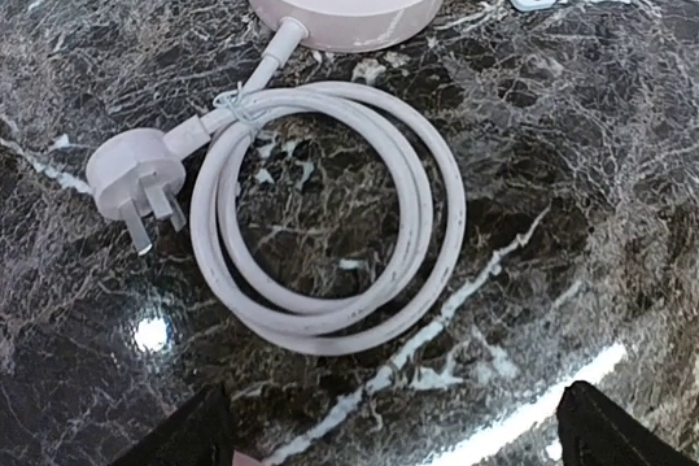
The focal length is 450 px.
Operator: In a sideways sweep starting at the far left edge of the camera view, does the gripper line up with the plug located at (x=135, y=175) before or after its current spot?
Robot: before
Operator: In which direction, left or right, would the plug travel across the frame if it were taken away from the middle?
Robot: left
